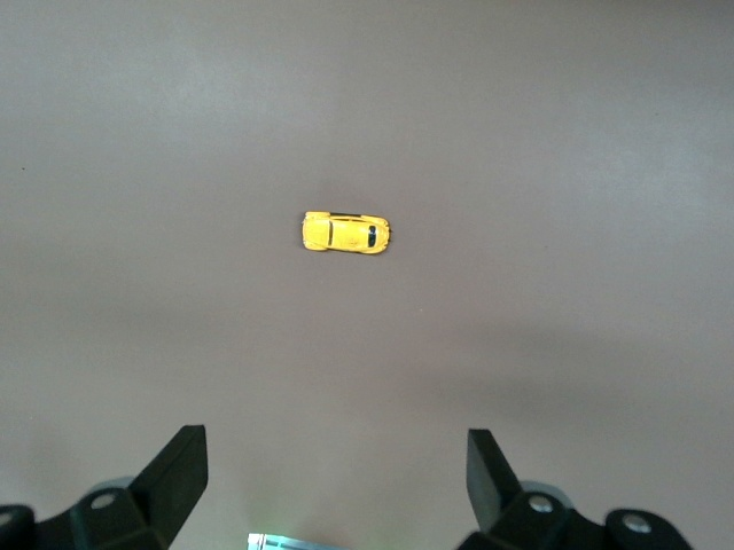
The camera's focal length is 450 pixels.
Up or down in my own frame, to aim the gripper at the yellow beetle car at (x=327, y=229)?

up

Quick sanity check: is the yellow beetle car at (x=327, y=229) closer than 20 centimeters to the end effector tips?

no

